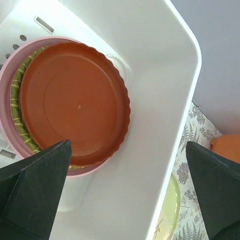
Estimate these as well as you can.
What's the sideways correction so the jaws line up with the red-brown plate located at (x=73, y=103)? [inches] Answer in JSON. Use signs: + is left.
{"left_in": 3.1}

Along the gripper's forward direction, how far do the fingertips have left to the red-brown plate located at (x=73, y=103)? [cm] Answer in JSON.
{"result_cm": 11.4}

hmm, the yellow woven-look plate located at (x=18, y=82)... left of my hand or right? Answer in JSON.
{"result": "left"}

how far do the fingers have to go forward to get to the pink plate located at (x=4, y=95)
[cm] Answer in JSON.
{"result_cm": 7.8}

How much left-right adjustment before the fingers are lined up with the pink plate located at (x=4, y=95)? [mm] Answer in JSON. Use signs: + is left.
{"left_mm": 139}

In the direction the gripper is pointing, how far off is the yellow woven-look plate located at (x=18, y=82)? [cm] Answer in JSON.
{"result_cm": 9.7}

